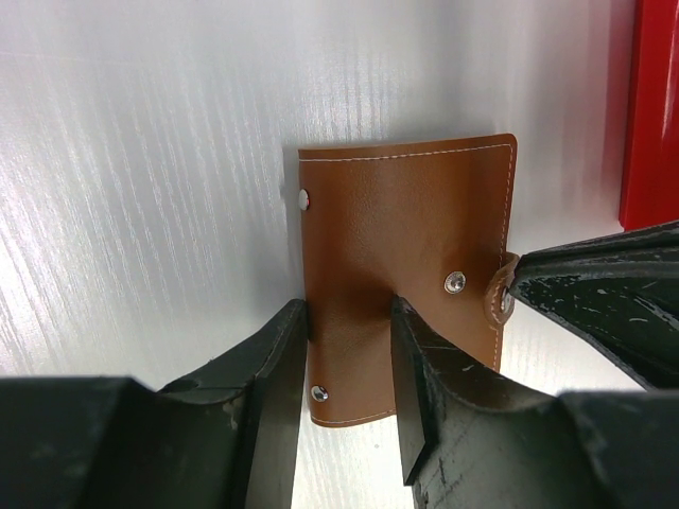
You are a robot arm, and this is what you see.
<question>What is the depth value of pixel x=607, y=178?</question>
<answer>7.2 inches</answer>
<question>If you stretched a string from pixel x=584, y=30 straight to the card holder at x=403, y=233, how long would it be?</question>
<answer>4.2 inches</answer>
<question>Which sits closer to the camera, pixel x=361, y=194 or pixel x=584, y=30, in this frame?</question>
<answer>pixel x=361, y=194</answer>
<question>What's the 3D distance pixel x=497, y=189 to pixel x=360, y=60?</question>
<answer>2.5 inches</answer>
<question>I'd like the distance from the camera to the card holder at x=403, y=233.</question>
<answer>5.5 inches</answer>
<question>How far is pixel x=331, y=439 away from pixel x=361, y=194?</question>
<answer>4.2 inches</answer>
